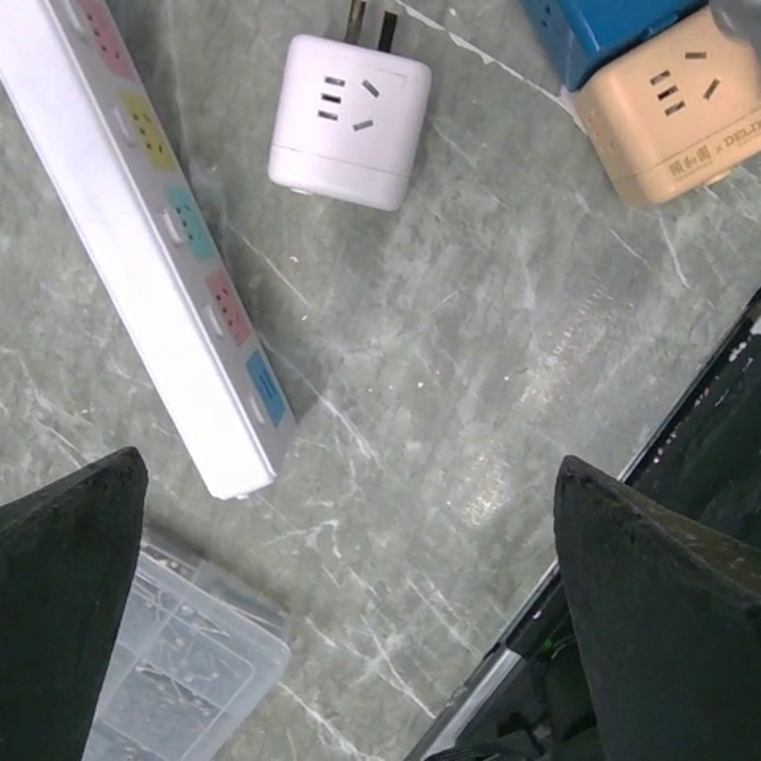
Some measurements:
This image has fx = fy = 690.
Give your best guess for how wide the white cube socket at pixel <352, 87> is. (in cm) 5.6cm
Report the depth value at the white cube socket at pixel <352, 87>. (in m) 0.263m
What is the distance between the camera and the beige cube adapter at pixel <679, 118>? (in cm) 25.8cm
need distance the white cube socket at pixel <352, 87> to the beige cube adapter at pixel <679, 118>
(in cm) 12.5cm
